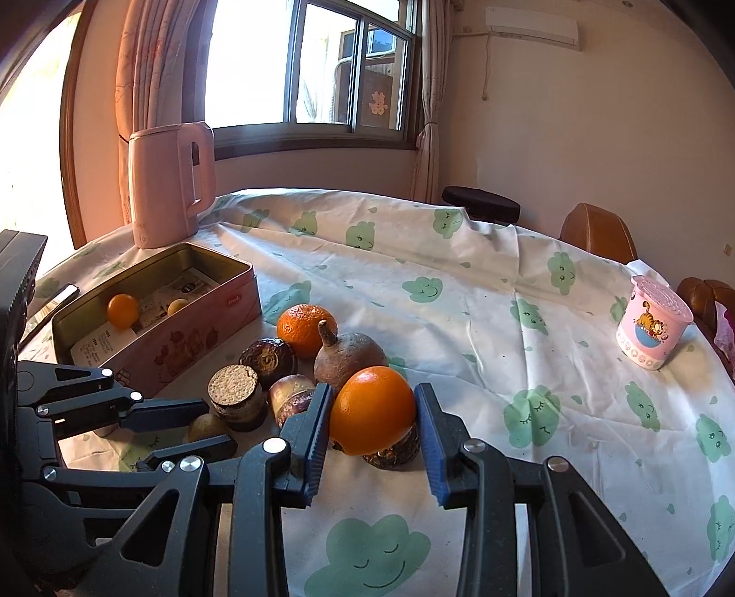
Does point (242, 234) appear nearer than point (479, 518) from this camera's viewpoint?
No

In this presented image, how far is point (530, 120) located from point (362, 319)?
2438 mm

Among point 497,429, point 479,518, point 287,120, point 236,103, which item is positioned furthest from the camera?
point 287,120

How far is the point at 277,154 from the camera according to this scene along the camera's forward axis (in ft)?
4.174

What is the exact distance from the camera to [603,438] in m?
0.146

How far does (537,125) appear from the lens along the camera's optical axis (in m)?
1.682

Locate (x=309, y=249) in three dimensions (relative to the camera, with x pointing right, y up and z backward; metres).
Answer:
(-0.079, 0.068, -0.383)

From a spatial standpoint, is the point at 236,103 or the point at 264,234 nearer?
the point at 264,234

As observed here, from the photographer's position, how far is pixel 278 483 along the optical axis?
0.063 meters

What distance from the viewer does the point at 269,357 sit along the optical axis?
182 mm

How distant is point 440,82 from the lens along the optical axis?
1.742 meters

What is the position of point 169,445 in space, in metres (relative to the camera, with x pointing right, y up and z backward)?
(-0.127, -0.091, -0.132)

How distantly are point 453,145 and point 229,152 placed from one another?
1924mm

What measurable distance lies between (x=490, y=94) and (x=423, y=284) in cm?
244.8

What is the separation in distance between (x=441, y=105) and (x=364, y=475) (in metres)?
2.495

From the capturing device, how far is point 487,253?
347 mm

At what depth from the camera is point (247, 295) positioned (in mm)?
237

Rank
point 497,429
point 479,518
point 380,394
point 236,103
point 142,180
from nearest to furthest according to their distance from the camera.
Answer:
point 479,518 < point 380,394 < point 497,429 < point 142,180 < point 236,103

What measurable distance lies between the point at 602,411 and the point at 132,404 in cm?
33.8

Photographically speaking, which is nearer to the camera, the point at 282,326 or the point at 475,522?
the point at 475,522

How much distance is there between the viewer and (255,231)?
1.365 ft

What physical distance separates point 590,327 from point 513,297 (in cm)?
11.2

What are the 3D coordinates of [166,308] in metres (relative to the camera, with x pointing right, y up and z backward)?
(-0.218, -0.007, -0.255)
